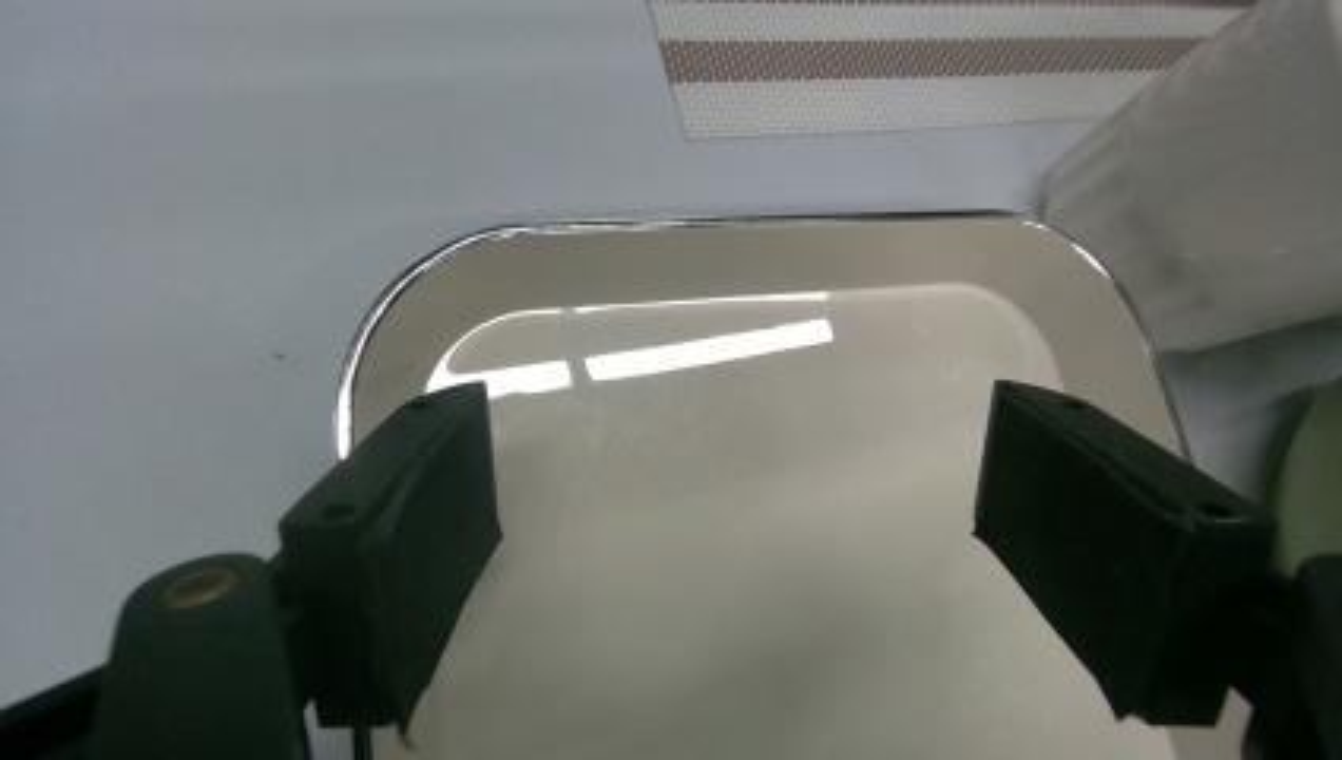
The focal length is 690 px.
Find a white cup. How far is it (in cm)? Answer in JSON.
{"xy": [1194, 191], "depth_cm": 13.3}
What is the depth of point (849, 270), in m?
0.142
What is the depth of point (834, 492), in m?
0.139
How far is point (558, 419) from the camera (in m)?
0.128
